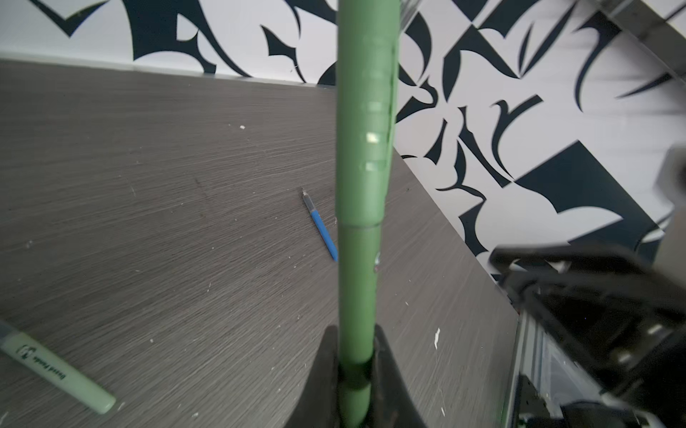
- What's the 3D distance point (585, 169) to the dark green pen at pixel (358, 289) (cm)? Leave out the unit.
= 64.2
- Tell me which of the dark green pen at pixel (358, 289) and point (101, 337) is more distant from the lens.
= point (101, 337)
- How far is point (585, 169) from where the picture was taken (cm)? Leave out the unit.
= 48.7
- Depth estimate for point (149, 395), please. Measure in cm. Leave out the unit.
= 19.4
- How far back from the lens is point (174, 350) (cm)? Leave out the unit.
= 21.6
- In this picture, how far from the camera is point (589, 252) (cm)? Leave out the unit.
= 16.2
